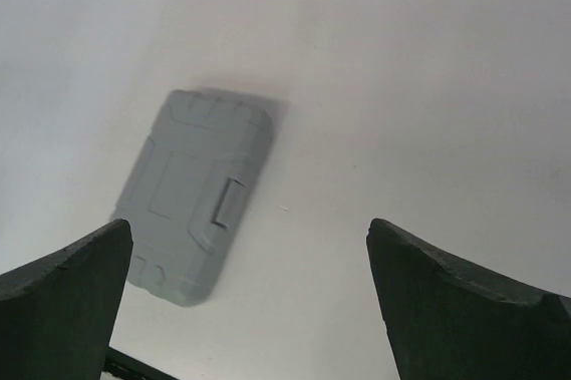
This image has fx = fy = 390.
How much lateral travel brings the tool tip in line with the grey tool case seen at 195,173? 51 millimeters to the left
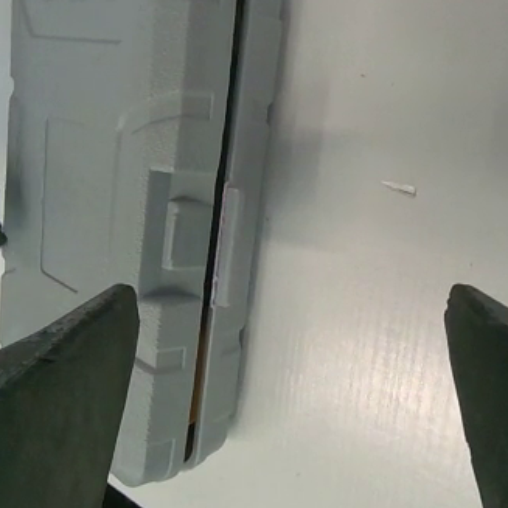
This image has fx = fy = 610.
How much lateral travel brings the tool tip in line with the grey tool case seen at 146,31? 47 millimeters to the left
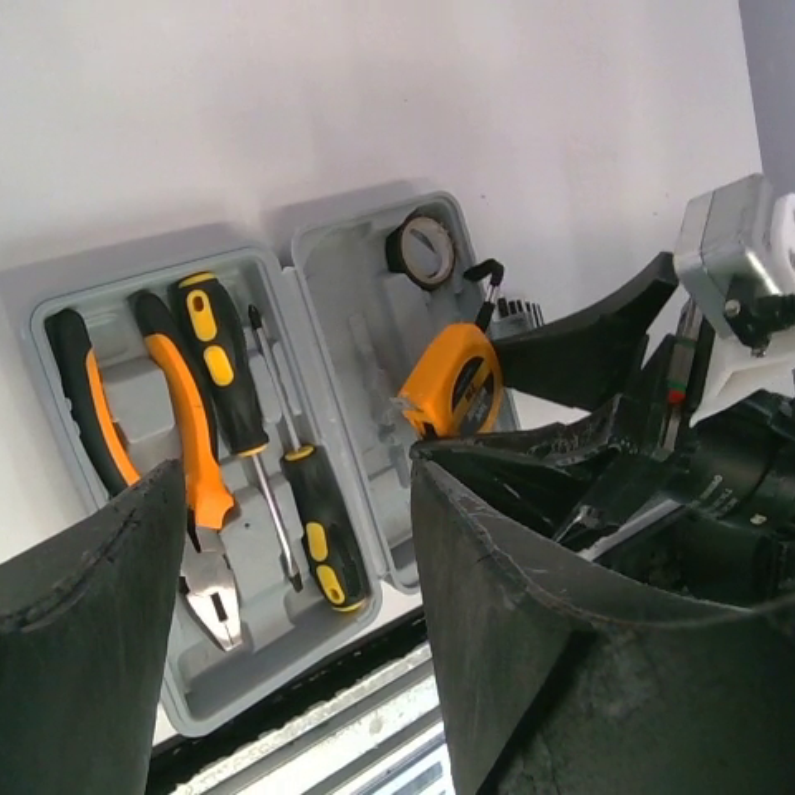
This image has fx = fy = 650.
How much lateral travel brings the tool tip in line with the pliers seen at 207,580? 41 millimeters to the left
